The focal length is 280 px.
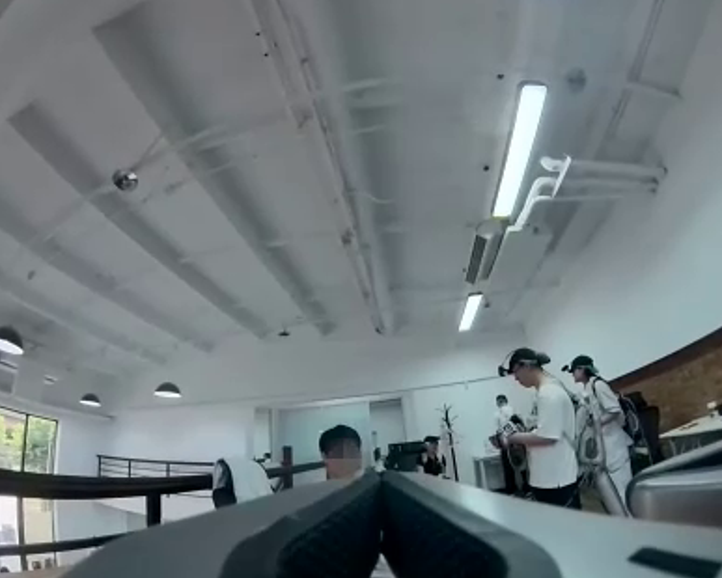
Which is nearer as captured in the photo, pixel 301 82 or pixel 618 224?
pixel 301 82

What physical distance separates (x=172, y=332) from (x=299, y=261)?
339.2 centimetres

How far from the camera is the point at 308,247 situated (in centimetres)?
374.9

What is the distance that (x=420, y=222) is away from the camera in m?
3.31

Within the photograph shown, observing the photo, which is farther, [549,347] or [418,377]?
[418,377]

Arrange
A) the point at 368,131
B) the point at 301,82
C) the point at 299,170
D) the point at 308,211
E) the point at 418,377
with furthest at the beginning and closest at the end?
the point at 418,377, the point at 308,211, the point at 299,170, the point at 368,131, the point at 301,82

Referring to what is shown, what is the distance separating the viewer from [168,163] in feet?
8.23

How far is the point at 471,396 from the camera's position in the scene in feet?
16.02

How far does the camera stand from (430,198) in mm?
2995

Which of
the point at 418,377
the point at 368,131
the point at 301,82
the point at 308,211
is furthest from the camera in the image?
the point at 418,377

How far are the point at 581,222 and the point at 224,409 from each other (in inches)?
280.70

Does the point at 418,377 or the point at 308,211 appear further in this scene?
the point at 418,377

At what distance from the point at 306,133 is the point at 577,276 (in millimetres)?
3908

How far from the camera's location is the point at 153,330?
508.3 cm

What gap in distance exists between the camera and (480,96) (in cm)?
203.0

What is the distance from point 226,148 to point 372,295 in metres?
2.82

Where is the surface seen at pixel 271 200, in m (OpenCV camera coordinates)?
(-0.990, -1.001, 3.063)

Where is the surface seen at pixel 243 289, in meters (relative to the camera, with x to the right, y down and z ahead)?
(-2.009, -0.016, 4.656)

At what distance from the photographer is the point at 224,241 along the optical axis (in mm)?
3623

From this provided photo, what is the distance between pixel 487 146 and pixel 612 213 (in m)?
1.83

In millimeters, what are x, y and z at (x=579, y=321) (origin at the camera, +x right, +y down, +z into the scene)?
(3144, 381, 3410)

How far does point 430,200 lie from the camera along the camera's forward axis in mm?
3018

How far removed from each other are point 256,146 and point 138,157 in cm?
125.9
